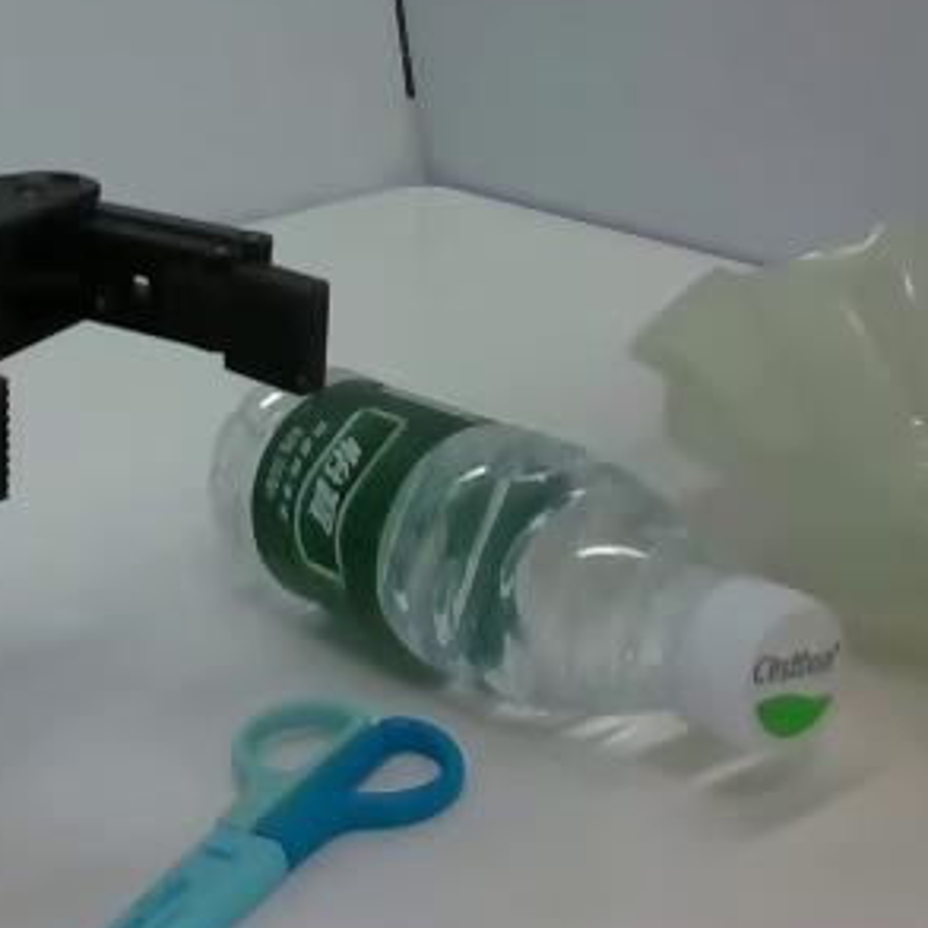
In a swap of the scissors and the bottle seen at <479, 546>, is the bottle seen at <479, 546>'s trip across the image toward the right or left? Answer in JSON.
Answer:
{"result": "left"}
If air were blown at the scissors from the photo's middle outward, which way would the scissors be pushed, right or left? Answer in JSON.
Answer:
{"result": "left"}
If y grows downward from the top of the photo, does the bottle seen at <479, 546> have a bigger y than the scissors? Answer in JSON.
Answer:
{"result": "no"}
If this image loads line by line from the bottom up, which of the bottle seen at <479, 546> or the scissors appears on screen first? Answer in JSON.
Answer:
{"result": "the scissors"}
